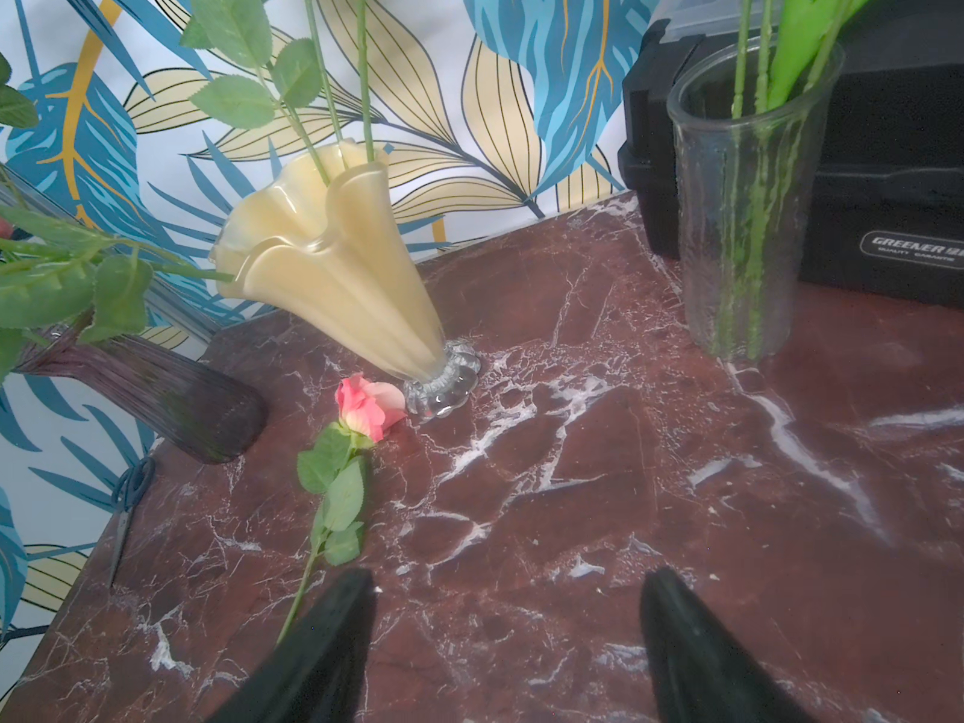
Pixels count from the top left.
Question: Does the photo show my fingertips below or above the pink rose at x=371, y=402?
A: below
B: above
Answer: A

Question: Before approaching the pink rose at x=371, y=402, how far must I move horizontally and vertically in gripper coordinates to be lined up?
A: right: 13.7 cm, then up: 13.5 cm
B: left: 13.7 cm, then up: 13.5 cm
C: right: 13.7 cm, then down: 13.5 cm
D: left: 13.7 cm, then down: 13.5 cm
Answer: D

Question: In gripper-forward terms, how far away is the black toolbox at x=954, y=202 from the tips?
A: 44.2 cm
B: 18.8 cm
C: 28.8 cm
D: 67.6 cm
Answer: B

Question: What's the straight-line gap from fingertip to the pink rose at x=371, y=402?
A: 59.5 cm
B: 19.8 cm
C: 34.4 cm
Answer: C

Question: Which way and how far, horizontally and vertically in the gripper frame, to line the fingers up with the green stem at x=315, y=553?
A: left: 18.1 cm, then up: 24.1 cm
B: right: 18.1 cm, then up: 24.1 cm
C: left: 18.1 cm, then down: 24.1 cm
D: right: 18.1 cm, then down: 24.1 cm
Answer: C

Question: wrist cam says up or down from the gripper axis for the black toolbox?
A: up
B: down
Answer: A

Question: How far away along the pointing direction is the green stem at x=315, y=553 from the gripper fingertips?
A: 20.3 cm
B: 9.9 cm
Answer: A

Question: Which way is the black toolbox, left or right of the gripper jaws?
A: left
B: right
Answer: B

